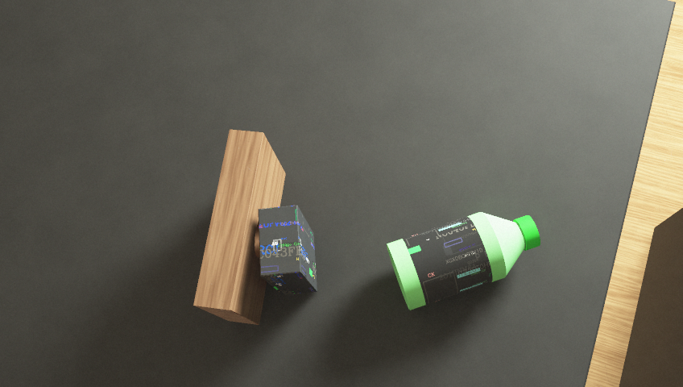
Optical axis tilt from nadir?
around 19 deg
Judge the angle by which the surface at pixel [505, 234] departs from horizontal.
around 36 deg
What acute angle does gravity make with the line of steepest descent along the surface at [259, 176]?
around 1 deg
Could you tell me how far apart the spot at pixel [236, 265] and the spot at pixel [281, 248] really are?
around 4.0 cm
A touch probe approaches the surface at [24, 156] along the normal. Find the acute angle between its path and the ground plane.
around 90 deg
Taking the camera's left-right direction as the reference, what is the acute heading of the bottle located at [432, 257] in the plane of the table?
around 18 deg
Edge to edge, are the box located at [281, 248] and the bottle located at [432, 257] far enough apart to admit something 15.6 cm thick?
no
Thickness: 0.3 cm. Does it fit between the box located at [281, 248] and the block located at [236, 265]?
yes
